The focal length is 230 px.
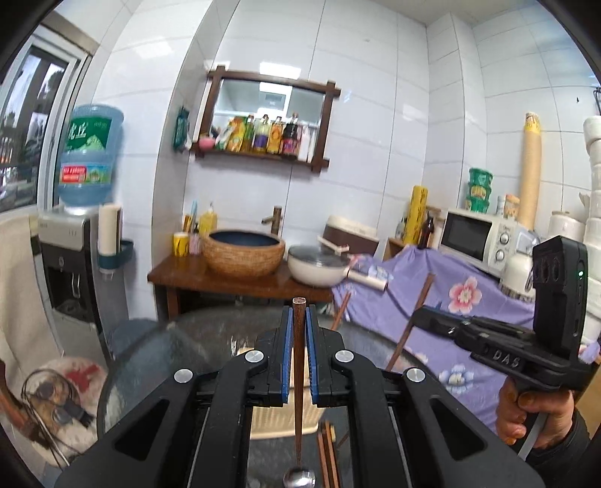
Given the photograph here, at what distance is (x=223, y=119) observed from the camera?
1093mm

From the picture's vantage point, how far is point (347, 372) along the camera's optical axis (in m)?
0.070

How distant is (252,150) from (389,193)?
0.874 meters

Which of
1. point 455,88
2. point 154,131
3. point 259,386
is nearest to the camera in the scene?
point 259,386

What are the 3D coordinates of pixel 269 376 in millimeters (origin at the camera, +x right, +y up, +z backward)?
(-10, -42, -69)

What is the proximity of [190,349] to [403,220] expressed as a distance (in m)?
1.366

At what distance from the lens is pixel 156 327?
507 mm

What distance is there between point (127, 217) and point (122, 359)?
0.662 meters

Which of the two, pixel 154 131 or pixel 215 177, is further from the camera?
pixel 215 177

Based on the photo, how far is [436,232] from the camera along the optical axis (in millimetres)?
1114

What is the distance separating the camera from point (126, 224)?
2.554 feet

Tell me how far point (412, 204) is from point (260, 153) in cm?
91.8

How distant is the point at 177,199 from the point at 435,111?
1.740 metres

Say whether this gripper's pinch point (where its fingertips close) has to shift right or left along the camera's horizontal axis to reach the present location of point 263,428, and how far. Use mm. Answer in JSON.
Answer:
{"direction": "left", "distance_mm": 59}

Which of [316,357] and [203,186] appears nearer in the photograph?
[316,357]

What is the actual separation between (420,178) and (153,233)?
161.0 centimetres

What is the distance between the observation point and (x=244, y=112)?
3.612 feet

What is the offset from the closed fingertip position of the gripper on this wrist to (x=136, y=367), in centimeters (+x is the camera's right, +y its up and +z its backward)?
(-35.1, -21.3, -22.6)

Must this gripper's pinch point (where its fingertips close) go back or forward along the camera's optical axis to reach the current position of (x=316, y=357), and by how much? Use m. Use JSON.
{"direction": "back", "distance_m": 0.054}

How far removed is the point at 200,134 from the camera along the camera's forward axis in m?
1.056

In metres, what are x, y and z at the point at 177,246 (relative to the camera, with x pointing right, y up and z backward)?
(-0.626, 0.031, -1.052)

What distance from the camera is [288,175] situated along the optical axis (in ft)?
4.072

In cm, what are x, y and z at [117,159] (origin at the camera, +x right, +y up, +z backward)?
(-78.1, 39.7, -69.3)

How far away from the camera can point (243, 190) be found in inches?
48.02

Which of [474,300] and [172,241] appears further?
[172,241]

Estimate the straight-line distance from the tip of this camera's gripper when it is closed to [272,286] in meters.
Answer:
0.810

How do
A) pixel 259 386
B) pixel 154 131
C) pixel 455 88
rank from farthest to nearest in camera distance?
pixel 455 88, pixel 154 131, pixel 259 386
